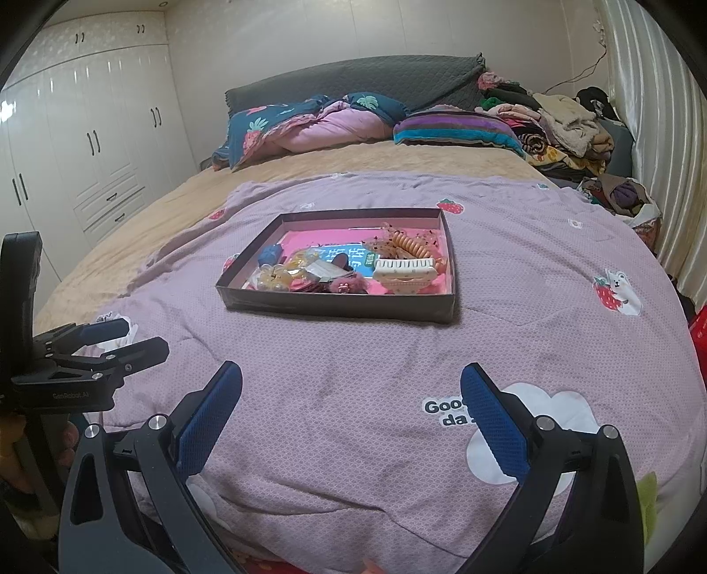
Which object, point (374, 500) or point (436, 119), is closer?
point (374, 500)

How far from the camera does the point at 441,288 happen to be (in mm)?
322

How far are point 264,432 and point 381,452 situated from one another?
0.103 meters

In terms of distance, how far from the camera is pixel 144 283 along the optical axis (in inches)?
18.03

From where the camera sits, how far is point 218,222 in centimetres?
59.8

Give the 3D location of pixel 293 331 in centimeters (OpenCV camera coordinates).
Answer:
(-6.6, 4.7, 30.3)

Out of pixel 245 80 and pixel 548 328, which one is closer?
pixel 548 328

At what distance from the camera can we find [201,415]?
2.86 inches

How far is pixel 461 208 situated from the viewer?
486 millimetres

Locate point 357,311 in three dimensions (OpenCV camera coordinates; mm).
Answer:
(7, 23, 298)

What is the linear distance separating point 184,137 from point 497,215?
3.074 metres

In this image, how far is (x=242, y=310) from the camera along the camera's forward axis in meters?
0.343

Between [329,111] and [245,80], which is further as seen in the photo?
[245,80]

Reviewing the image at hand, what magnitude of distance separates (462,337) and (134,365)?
0.932ft

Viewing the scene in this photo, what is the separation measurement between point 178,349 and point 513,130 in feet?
5.747

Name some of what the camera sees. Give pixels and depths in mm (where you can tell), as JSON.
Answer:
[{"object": "orange spiral hair tie", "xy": [411, 247]}, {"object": "rolled duvet", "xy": [318, 124], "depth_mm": 1209}]

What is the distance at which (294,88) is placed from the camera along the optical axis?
171.6cm

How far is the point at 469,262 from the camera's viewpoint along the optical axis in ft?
1.160
